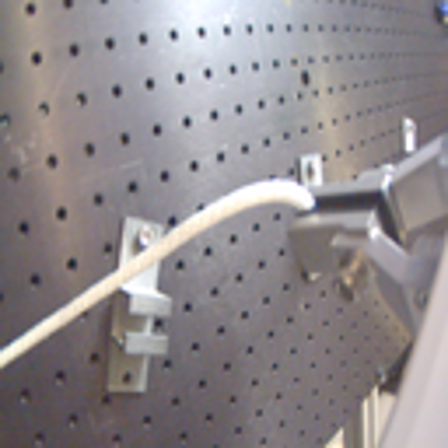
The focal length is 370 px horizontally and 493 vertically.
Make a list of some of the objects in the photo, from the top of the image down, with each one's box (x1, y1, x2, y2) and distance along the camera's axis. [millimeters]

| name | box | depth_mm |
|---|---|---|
| metal perforated board | [0, 0, 448, 448] | 225 |
| metal bracket clip | [108, 217, 172, 392] | 212 |

